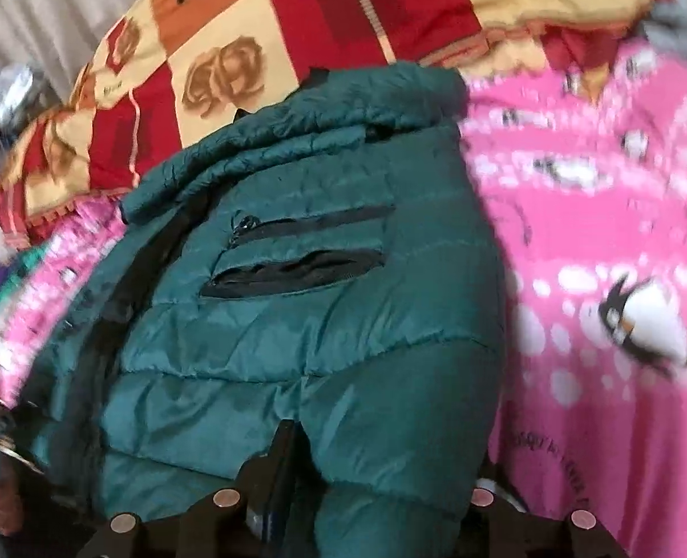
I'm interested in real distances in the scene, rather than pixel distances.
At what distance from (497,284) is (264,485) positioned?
0.348 feet

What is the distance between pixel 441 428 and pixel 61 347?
0.36m

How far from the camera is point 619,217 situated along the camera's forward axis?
15.5 centimetres

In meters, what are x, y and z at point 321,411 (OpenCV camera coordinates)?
(-0.007, 0.041, 0.104)

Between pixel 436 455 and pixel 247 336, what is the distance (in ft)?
0.32

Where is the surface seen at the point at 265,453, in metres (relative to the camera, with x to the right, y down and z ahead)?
(-0.028, 0.060, 0.111)

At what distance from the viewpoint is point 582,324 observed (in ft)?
0.40

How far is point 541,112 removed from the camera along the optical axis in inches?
12.46

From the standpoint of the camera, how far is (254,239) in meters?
0.21

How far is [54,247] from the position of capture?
0.59 meters

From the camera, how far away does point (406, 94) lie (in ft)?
1.02

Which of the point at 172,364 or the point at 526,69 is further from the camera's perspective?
the point at 526,69

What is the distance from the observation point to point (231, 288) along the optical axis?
0.603 ft

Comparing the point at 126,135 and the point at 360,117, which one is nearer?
the point at 360,117

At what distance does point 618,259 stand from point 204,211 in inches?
12.13

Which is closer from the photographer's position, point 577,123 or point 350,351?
point 350,351

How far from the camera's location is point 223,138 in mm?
329

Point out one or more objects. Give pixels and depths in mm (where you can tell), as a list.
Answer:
- jacket [296,325]: 141 mm
- pink blanket [656,279]
